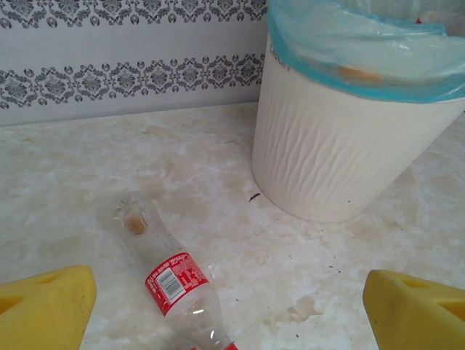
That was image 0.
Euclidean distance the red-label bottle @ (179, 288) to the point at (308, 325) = 7 inches
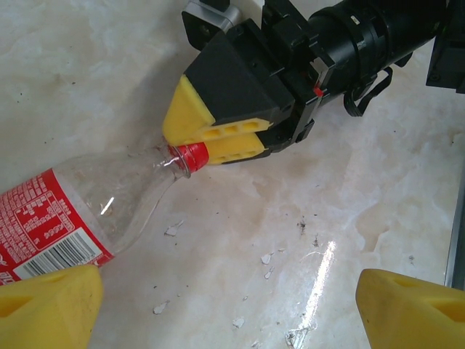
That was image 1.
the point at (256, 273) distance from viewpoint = 8 inches
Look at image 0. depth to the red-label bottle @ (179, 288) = 12 inches
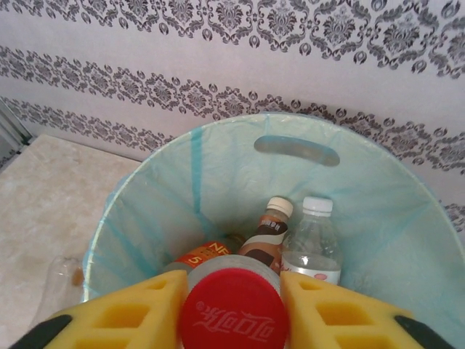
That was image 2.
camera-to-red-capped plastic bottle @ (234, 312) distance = 3 inches
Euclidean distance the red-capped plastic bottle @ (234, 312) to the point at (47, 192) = 26 inches
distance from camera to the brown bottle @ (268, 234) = 13 inches
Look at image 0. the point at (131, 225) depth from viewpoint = 16 inches
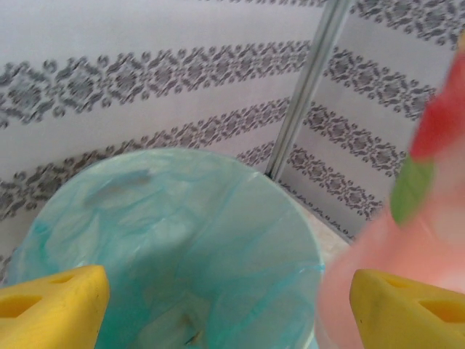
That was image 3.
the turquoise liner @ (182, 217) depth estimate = 16 inches
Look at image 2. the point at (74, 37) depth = 17 inches
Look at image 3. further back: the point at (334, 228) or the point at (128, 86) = The point at (334, 228)
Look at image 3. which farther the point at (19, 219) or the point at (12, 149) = The point at (19, 219)
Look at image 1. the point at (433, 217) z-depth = 10 inches
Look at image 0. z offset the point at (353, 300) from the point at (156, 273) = 2 inches
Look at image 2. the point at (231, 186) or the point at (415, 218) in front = The point at (415, 218)
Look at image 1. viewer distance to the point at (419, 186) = 10 inches
